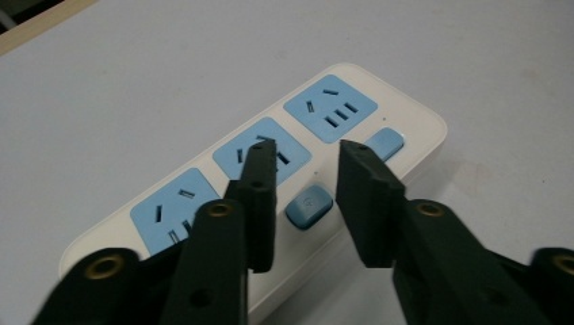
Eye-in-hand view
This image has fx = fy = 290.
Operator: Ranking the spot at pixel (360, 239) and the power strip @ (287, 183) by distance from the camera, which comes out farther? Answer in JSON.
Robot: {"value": "power strip @ (287, 183)"}
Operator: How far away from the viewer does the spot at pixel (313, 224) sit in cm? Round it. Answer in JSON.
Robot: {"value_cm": 11}
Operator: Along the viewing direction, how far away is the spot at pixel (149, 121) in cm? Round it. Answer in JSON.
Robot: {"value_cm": 19}
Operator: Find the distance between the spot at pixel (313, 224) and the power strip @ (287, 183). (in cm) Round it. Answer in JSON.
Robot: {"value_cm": 2}
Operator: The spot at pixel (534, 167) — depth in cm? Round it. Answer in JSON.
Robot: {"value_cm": 14}
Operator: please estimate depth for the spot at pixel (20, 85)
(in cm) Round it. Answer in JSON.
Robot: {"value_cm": 23}
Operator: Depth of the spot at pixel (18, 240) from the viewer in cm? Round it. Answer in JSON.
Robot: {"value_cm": 16}
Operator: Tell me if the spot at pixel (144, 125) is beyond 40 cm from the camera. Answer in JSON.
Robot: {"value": false}
